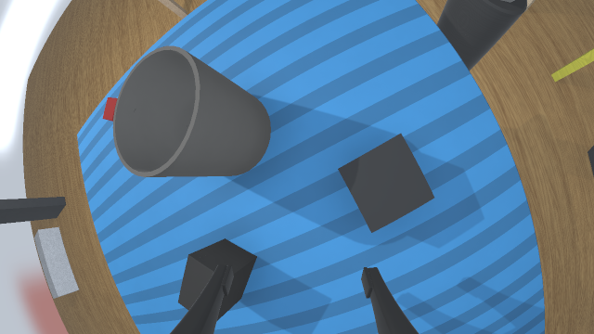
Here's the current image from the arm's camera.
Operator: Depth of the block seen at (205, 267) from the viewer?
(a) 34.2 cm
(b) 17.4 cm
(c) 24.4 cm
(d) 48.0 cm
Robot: (b) 17.4 cm
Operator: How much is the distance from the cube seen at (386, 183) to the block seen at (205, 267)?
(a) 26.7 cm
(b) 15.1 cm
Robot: (b) 15.1 cm
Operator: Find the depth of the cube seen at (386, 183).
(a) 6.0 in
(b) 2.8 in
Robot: (a) 6.0 in
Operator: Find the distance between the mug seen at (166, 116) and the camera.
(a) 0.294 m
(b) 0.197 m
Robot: (b) 0.197 m
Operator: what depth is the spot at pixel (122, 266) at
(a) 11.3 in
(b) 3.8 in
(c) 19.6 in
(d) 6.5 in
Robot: (a) 11.3 in
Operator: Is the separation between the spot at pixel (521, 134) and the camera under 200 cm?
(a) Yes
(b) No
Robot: (a) Yes
